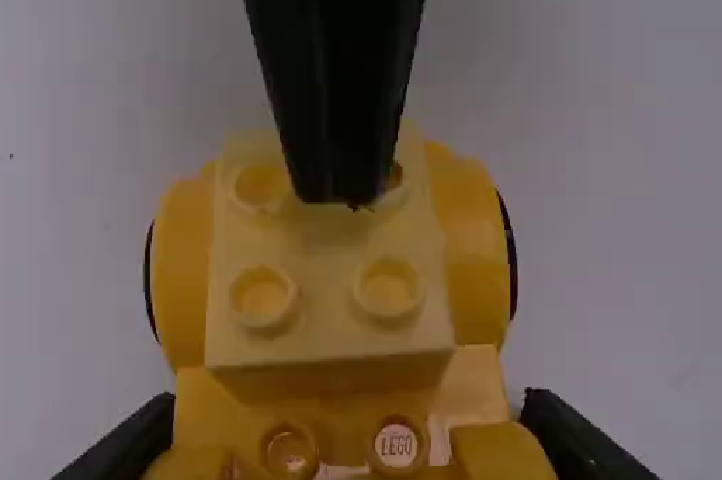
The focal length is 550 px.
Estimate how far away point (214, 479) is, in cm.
7.0
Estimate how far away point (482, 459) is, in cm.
7.2
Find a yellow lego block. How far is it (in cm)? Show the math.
Location: (323, 288)
Edges: (209, 266), (444, 255)
Apparent span = sqrt((444 - 209)^2 + (266 - 255)^2) = 235 px
Actual span ≈ 3.2 cm
Distance from the camera = focal length * actual span / apparent span = 550 * 3.2 / 235 = 7.5 cm
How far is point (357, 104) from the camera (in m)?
0.061
